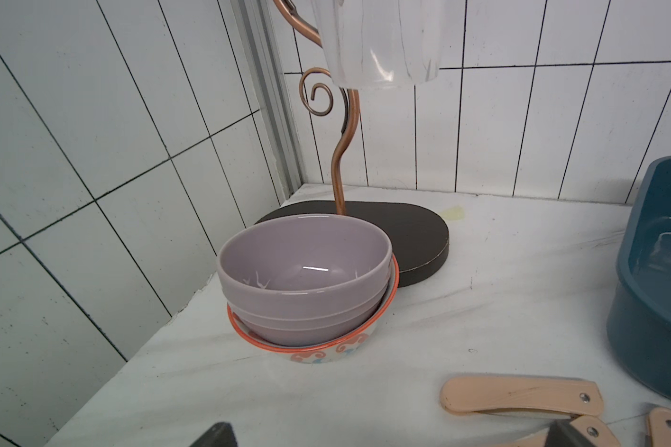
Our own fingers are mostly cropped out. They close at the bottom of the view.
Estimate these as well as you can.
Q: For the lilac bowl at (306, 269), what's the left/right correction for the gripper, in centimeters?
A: Left by 6.0 cm
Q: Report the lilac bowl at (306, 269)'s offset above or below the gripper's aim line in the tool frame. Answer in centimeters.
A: Down by 3.5 cm
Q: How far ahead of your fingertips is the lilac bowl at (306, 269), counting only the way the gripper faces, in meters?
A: 0.159 m
